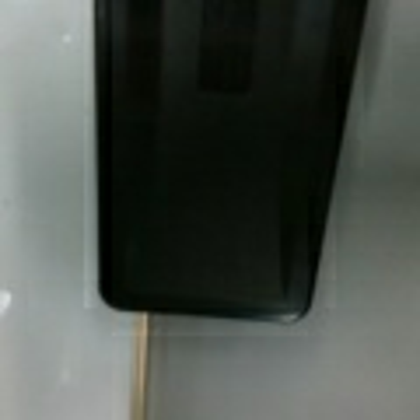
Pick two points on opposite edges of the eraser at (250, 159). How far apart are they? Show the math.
Actual span ≈ 4.7 cm
Endpoints: (99, 159), (337, 159)
Span in pixels = 337 - 99 = 238 px
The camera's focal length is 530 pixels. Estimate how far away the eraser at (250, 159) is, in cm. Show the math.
Distance from the camera = focal length * actual span / span in pixels = 530 * 4.7 / 238 = 10.5 cm
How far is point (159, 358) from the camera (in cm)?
17.9
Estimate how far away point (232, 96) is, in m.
0.101
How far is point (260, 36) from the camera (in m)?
0.097
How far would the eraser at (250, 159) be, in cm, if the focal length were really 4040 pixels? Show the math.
Distance from the camera = focal length * actual span / span in pixels = 4040 * 4.7 / 238 = 79.8 cm
